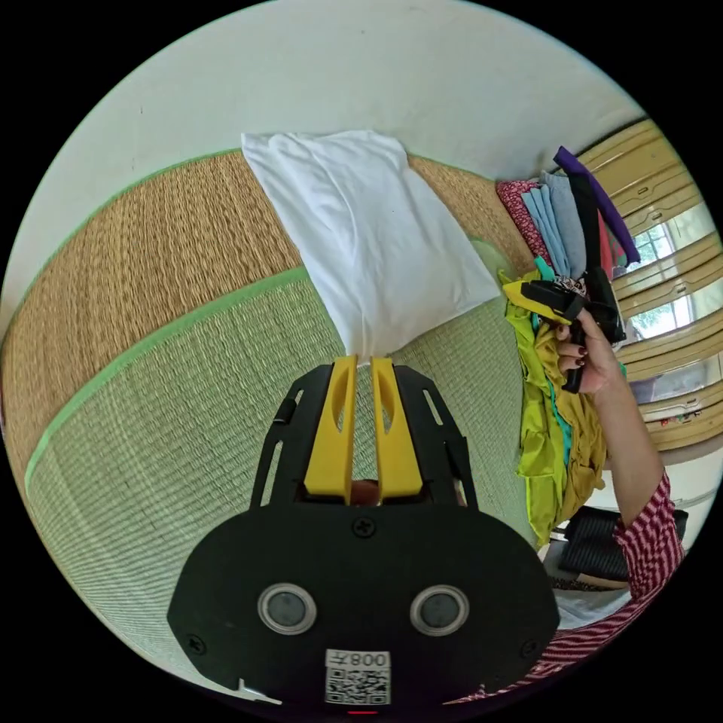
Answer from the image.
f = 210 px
Question: Work out how far the surface at 418,465 is from the camera's viewpoint. Report lengths in cm.
Answer: 7cm

Question: Tell me how far it is between the surface at 483,535 and the surface at 397,497. Report lengths in cm.
Answer: 3cm

Question: How far away does the surface at 374,523 sit from the point where this was shot? Report lengths in cm.
Answer: 5cm

Question: Is the separation between the surface at 397,497 and the camera under 4cm?
Answer: nope

